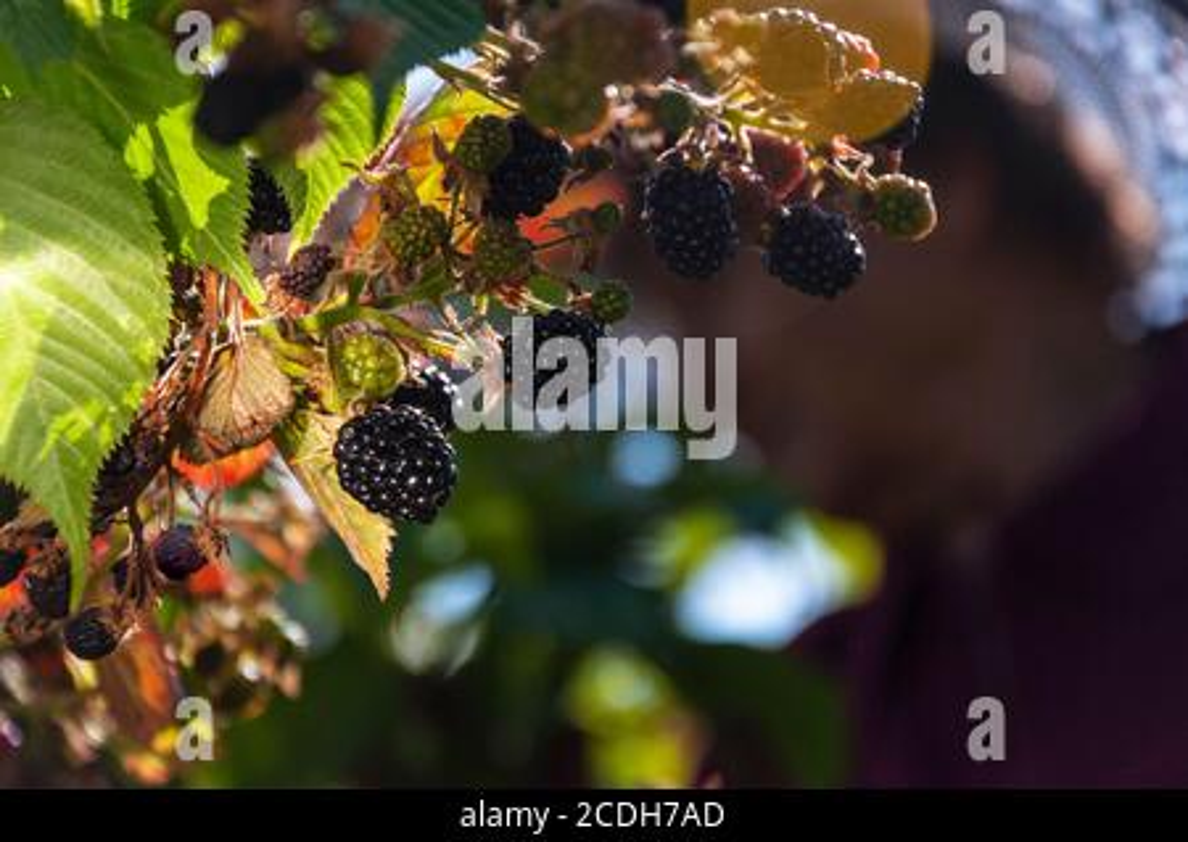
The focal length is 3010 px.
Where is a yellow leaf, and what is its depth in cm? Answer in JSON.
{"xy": [331, 494], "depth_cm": 51.8}
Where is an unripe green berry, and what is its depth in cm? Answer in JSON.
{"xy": [368, 365], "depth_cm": 49.4}
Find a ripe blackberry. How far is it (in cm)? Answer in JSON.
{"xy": [397, 463], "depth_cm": 48.7}
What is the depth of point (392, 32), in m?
0.440
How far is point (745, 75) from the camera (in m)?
0.490
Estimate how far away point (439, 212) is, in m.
0.504
